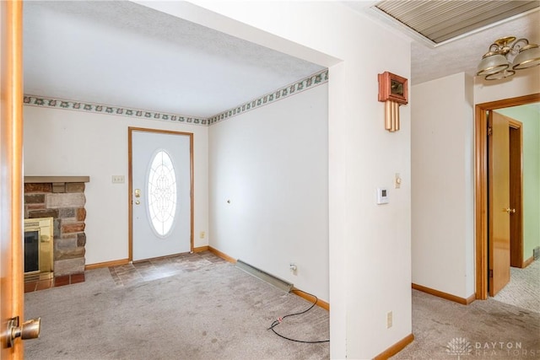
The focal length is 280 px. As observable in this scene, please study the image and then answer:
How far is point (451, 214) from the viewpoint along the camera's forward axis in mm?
2881

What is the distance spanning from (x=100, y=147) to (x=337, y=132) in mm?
3579

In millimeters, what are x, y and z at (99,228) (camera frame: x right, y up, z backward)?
(-2394, -674, -3955)

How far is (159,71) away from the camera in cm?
269

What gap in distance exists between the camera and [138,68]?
2.62 meters

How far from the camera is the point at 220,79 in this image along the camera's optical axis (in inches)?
116

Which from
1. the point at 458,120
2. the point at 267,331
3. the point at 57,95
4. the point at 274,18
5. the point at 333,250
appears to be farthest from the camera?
the point at 57,95

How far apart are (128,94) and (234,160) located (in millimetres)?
1583

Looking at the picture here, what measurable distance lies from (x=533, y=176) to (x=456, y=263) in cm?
264

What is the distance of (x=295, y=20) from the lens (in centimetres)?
145

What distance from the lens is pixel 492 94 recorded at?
281 cm

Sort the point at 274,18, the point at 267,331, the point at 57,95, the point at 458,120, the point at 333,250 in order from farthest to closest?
the point at 57,95 → the point at 458,120 → the point at 267,331 → the point at 333,250 → the point at 274,18

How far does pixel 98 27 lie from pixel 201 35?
67cm

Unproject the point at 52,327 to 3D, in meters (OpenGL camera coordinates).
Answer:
(-1.85, -1.26, -2.40)

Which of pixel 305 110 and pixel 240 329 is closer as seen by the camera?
pixel 240 329

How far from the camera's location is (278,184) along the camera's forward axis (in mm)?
3320

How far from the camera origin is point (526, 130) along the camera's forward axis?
3.95 metres

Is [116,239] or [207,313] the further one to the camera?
[116,239]

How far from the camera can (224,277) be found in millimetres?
3553

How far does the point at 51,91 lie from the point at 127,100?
2.65ft

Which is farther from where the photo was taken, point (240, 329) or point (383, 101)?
point (240, 329)

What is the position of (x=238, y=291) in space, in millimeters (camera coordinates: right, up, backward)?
(-351, -1234, -3129)

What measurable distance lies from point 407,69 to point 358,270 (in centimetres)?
148
